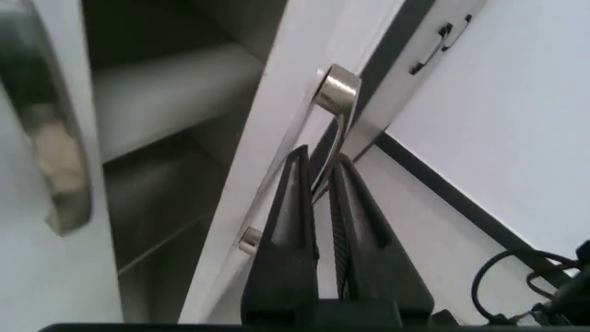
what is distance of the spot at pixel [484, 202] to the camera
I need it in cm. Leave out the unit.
99.3
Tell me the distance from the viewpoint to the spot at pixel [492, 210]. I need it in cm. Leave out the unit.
98.3
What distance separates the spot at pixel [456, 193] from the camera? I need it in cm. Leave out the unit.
101.9
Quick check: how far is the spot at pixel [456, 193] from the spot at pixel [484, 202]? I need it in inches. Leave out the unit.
3.5
